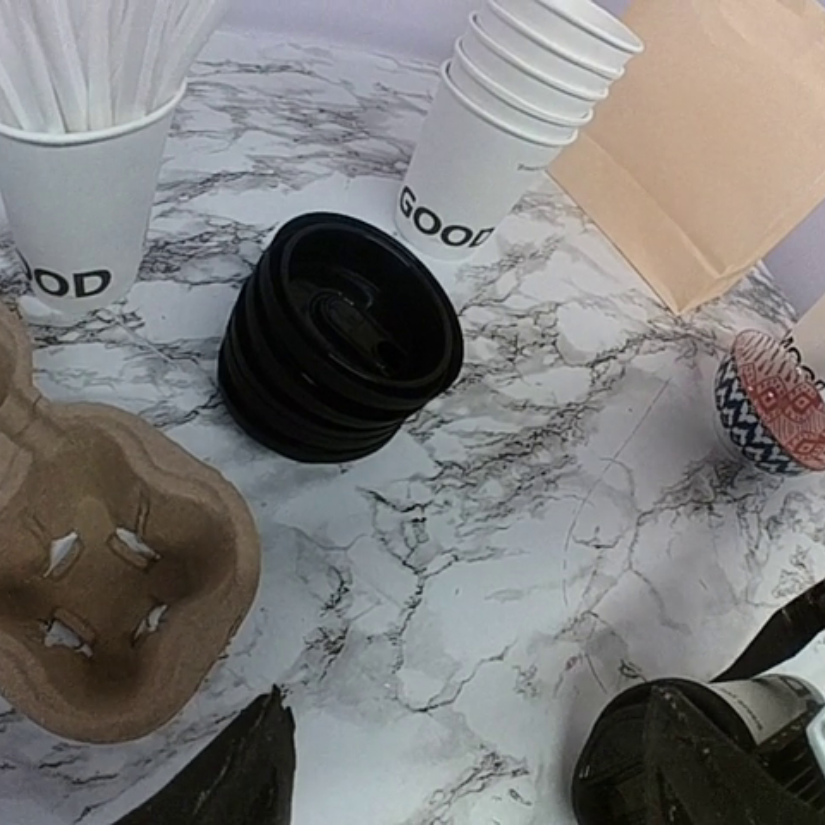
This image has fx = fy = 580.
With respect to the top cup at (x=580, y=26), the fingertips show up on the left side of the frame.
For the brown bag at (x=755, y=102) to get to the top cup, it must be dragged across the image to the left.
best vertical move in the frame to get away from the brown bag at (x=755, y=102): down
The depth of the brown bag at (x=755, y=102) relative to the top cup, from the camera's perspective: farther.
